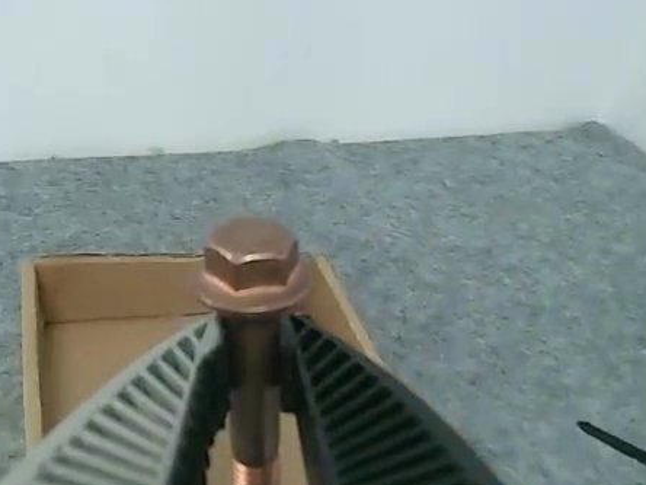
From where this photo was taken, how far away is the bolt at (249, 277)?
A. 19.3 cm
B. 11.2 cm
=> B
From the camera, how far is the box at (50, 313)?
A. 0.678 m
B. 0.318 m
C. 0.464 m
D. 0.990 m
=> B
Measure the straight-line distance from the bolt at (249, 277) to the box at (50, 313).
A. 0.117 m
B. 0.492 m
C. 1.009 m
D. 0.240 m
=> D
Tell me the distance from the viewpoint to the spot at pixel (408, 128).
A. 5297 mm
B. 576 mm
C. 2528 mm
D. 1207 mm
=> B
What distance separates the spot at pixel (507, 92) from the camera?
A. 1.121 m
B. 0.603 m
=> B
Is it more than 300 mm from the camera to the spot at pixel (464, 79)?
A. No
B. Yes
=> B
